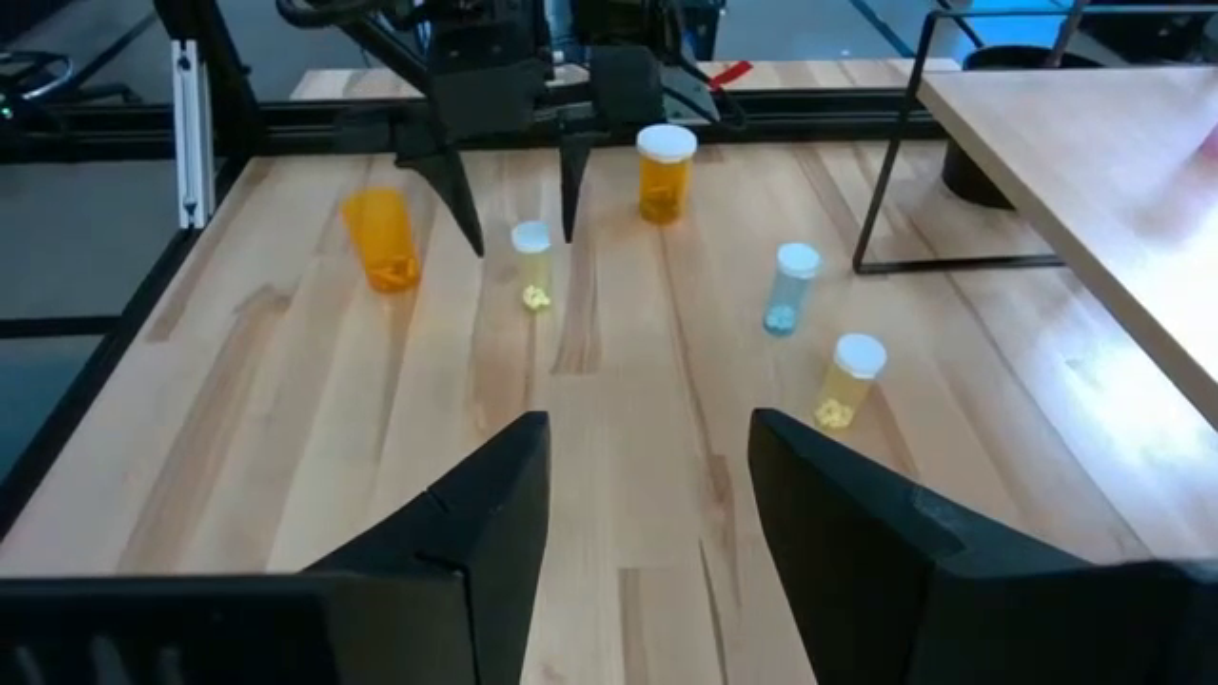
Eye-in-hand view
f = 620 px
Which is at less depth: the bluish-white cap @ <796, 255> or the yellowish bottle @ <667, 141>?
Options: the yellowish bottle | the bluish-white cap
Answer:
the bluish-white cap
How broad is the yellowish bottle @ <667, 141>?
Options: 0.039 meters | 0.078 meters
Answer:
0.039 meters
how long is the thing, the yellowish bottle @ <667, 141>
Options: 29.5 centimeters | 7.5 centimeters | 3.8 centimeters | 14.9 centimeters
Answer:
7.5 centimeters
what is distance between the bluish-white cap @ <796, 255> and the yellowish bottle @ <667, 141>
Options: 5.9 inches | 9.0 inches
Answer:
5.9 inches
